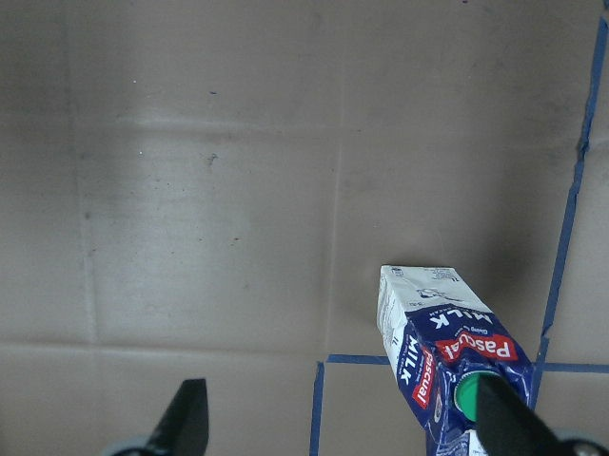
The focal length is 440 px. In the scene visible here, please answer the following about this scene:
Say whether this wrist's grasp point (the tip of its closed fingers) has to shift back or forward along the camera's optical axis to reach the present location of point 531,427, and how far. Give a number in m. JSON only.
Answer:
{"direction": "back", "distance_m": 0.049}

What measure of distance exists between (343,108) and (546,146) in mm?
195

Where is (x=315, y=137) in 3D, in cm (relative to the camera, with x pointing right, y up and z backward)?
(0.9, 8.7, -41.5)

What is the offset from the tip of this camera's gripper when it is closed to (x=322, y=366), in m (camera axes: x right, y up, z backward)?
(0.005, -0.090, -0.316)

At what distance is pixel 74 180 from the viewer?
428mm

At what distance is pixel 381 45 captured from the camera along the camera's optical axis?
39.4cm

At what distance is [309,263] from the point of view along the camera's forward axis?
44.7 cm

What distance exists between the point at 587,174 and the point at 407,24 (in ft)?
0.733

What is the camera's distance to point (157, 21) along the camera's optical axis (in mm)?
391

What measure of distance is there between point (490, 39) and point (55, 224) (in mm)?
447

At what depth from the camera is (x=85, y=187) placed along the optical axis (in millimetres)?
429

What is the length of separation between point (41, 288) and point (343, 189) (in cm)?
32.7

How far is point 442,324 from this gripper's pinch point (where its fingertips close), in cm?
17.7

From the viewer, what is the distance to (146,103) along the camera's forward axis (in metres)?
0.409

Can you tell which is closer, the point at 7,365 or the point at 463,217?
the point at 463,217

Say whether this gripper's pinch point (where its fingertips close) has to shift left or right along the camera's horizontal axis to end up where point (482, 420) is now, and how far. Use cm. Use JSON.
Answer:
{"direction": "right", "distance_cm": 4.4}

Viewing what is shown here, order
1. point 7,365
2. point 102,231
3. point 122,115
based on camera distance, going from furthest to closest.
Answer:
point 7,365 → point 102,231 → point 122,115

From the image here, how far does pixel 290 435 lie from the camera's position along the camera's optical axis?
1.641 feet

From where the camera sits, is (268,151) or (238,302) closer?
(268,151)

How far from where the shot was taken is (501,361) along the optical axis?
280mm

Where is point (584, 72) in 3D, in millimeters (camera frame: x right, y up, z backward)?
(253, 143, -398)

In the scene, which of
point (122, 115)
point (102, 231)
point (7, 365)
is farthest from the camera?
point (7, 365)

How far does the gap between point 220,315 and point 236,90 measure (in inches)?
8.93

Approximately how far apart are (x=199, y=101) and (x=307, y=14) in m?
0.124

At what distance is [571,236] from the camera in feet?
1.434

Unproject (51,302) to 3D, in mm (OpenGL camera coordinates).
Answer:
(-265, -76, -460)
